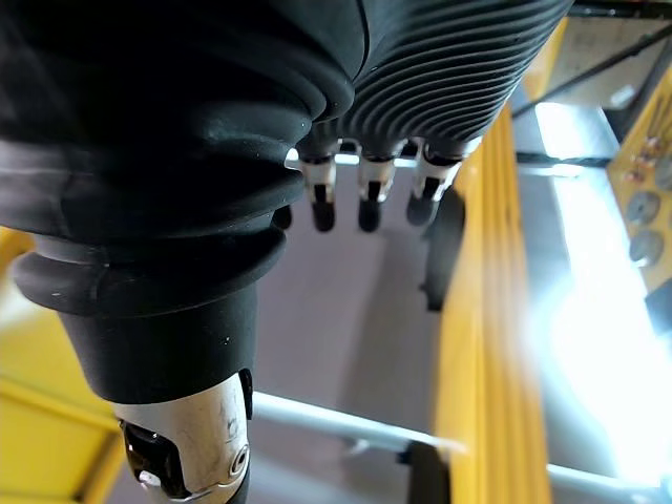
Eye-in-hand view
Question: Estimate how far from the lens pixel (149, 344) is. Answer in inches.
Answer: Maybe 2.7 inches.

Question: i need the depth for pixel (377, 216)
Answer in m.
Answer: About 0.178 metres from the camera.

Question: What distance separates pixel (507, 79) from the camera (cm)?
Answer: It's about 7.5 centimetres away.

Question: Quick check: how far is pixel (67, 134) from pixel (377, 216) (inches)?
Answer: 5.8 inches or so.

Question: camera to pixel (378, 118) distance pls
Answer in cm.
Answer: It's roughly 8.9 centimetres from the lens.

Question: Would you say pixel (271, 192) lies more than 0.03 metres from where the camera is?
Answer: yes

